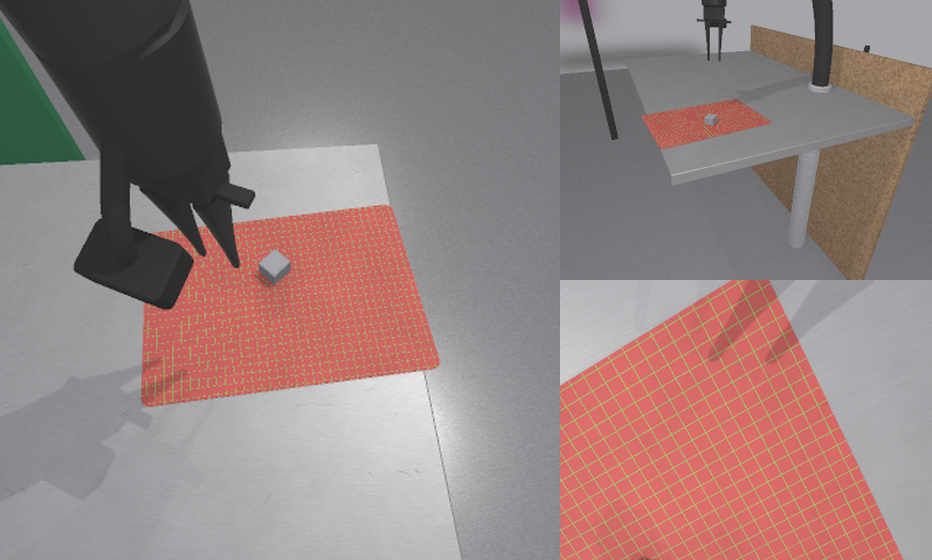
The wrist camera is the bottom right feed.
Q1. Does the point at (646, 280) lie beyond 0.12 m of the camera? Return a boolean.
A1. True

